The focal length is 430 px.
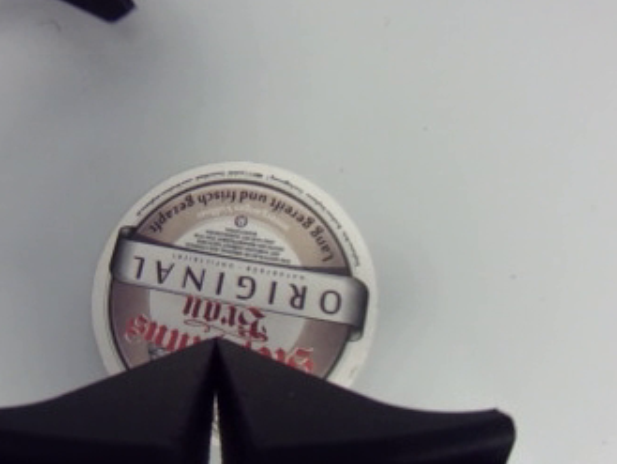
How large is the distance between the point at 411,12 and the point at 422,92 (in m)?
0.05

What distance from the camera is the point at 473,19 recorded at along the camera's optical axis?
0.626ft

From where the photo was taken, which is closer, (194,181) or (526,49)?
(194,181)

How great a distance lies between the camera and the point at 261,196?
15.4cm

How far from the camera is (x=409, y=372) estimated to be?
5.41 inches

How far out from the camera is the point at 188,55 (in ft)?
0.57

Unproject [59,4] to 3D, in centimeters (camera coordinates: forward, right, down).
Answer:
(18.8, -13.5, -13.2)

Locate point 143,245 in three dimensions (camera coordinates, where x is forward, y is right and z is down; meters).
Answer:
(0.146, -0.059, 0.005)

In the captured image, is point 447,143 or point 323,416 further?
point 447,143

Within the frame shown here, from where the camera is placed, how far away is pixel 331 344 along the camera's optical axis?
0.14m

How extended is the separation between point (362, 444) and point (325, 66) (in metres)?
0.16

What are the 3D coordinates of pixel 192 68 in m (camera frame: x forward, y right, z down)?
(0.172, -0.048, -0.072)

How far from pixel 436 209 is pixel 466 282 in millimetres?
29

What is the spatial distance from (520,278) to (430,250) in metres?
0.04

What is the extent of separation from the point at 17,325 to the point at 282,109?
0.14m

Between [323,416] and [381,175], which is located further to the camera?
[381,175]

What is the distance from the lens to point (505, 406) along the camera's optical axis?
0.443 ft

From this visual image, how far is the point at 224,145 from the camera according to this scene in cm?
16.0

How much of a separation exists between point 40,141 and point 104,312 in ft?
0.28

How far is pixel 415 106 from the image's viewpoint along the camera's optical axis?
17.0 centimetres

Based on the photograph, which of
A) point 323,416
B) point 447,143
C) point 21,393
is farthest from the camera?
point 447,143

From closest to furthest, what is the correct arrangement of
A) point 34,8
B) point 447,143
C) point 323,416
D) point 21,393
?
point 323,416
point 21,393
point 447,143
point 34,8

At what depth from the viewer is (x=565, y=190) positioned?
163 millimetres
